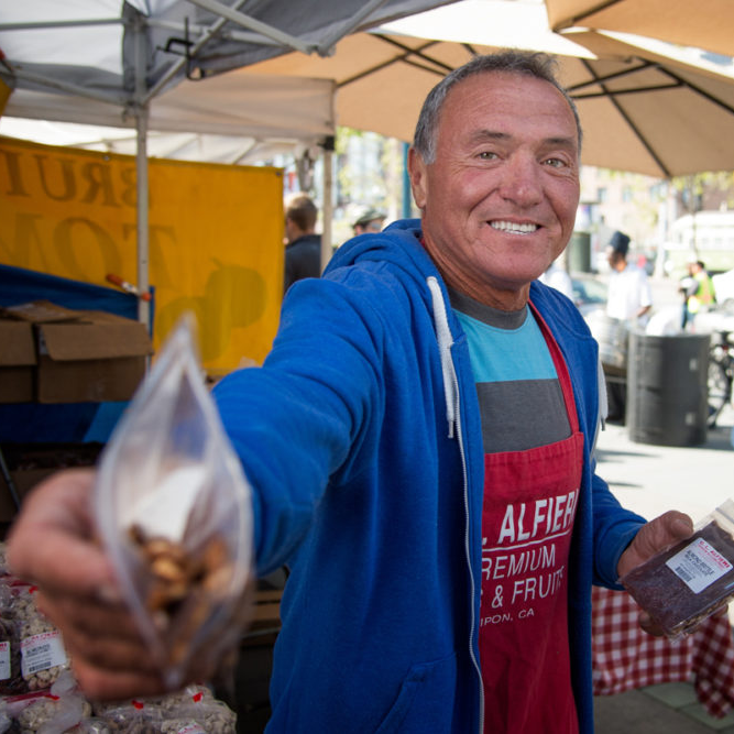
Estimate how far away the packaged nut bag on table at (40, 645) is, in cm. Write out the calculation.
Edges: (30, 587), (41, 690)
Real size ≈ 28.2 cm
Apparent size = √((41 − 30)² + (690 − 587)²) = 104 px
Focal length ≈ 800 px
Distance = focal length × real size ÷ apparent size = 800 × 28.2 ÷ 104 = 216.9 cm
